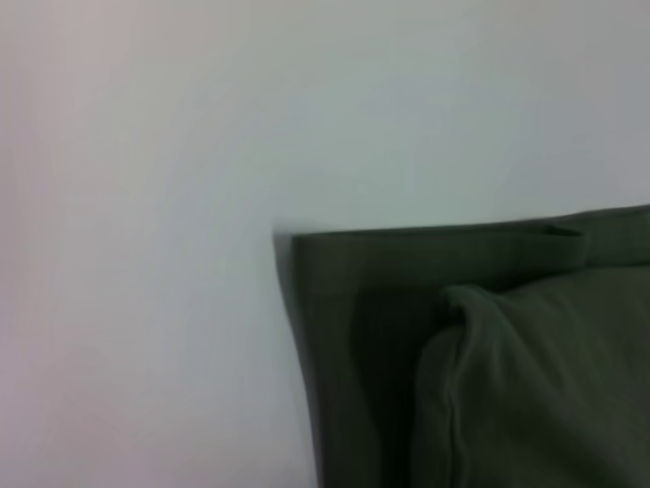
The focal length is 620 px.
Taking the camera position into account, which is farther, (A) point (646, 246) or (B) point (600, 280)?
(A) point (646, 246)

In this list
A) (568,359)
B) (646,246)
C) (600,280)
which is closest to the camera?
(568,359)

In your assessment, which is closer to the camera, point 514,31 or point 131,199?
point 131,199

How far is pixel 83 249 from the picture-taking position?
0.162 m

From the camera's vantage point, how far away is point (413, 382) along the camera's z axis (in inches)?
8.35

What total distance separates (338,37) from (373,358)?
0.115 meters

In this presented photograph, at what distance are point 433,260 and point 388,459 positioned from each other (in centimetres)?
7.2

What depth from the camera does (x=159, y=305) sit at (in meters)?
0.171

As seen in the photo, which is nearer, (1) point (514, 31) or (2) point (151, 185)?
(2) point (151, 185)

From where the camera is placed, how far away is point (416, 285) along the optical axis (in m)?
0.223

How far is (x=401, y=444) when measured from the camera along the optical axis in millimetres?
206

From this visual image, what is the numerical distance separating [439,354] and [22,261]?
11.6cm

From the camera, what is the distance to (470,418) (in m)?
0.192

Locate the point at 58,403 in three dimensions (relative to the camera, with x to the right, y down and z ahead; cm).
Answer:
(-6.3, 3.8, 15.3)

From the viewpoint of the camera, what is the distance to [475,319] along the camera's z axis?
18.3 centimetres

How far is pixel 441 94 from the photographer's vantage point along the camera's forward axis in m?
0.251

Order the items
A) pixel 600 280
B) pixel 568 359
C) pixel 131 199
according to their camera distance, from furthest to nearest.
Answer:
pixel 600 280
pixel 568 359
pixel 131 199

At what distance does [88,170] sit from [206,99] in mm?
44

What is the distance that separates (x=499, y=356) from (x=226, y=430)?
3.27 inches

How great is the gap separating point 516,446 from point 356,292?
71 mm

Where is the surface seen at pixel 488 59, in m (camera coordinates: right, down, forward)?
(0.074, -0.082, 0.271)

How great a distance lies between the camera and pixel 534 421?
19.8 centimetres

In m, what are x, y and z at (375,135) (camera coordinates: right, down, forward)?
(0.021, -0.041, 0.227)
